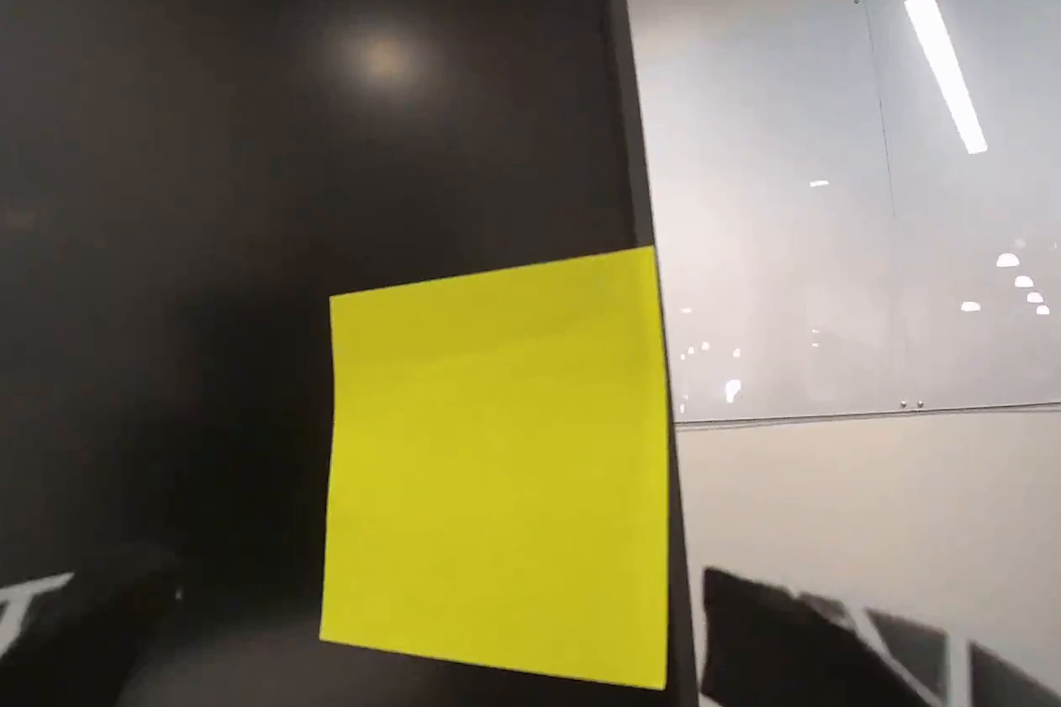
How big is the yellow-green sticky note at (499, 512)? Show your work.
Real size ≈ 7.7 cm
Endpoints: (495, 669), (507, 269)
Size in the image = √((507 - 495)² + (669 - 269)²) = 400 px
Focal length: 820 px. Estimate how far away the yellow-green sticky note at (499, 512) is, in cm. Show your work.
Distance = focal length × real size / size in the image = 820 × 7.7 / 400 = 15.8 cm
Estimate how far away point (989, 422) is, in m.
2.015
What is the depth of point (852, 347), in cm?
226.1
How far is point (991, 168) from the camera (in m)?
2.054
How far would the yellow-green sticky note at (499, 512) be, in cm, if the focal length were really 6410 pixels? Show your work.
Distance = focal length × real size / size in the image = 6410 × 7.7 / 400 = 123.4 cm
